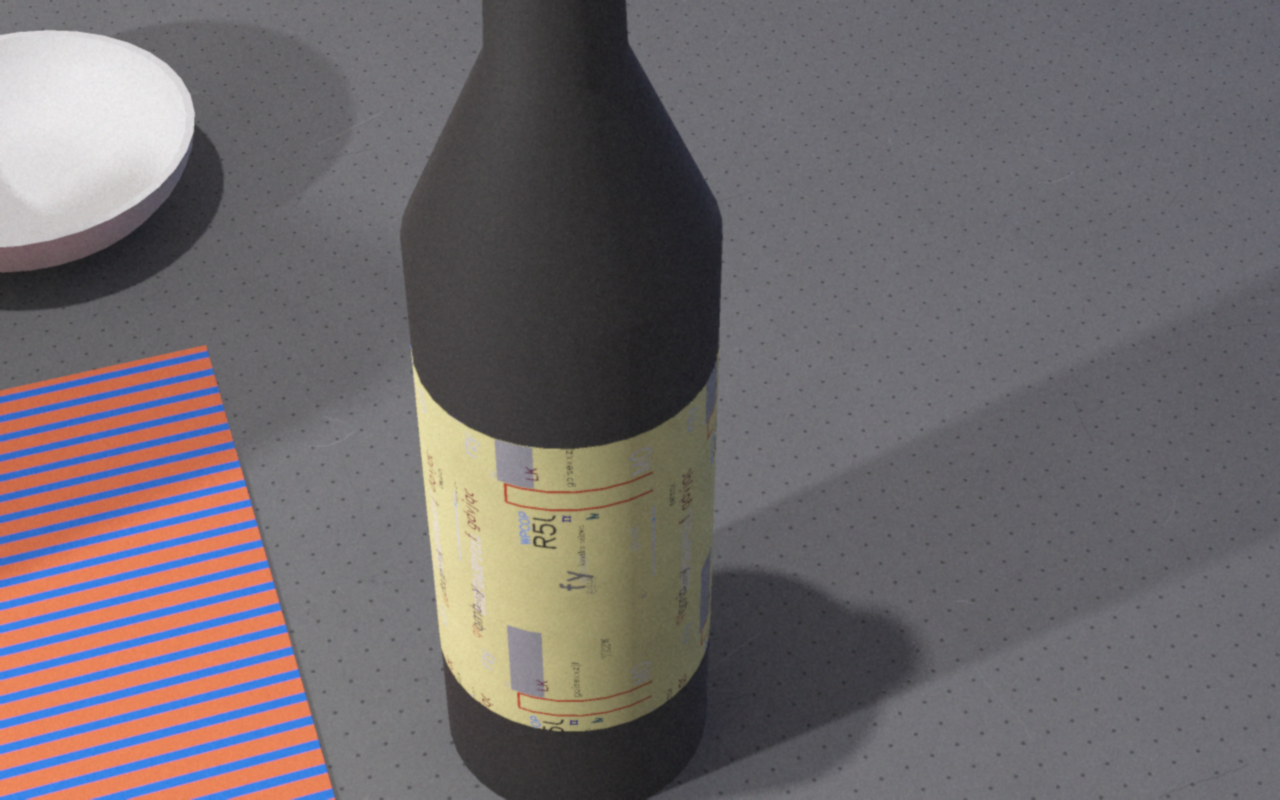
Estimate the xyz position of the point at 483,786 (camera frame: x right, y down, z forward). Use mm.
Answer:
(-45, 110, 637)

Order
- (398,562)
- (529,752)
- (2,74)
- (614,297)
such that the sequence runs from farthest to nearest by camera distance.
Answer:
(2,74) → (398,562) → (529,752) → (614,297)

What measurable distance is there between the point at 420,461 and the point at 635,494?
199mm

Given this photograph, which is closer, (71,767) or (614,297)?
(614,297)

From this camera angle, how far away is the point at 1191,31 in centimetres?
89.4

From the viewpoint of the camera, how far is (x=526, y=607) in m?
0.57

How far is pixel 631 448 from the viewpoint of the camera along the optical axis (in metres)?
0.53

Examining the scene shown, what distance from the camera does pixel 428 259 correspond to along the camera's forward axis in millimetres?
507

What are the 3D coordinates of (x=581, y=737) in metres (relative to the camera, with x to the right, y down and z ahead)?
(-0.016, 0.091, 0.603)

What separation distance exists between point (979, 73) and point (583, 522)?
15.60 inches

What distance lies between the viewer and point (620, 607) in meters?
0.57

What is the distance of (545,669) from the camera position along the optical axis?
0.58 metres

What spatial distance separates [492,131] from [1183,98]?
0.45 meters

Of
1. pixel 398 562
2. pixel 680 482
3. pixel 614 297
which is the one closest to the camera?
pixel 614 297

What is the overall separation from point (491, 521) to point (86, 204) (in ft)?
1.07

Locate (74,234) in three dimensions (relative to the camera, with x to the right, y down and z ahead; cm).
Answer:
(-19.2, -5.6, 75.6)

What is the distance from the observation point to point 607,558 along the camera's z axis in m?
0.55

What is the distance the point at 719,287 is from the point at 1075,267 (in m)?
0.30

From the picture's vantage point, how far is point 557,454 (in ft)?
1.72

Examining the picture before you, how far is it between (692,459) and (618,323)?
0.06 meters

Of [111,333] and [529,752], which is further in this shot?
[111,333]

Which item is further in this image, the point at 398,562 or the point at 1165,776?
the point at 398,562

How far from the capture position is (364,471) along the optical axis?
0.72 metres
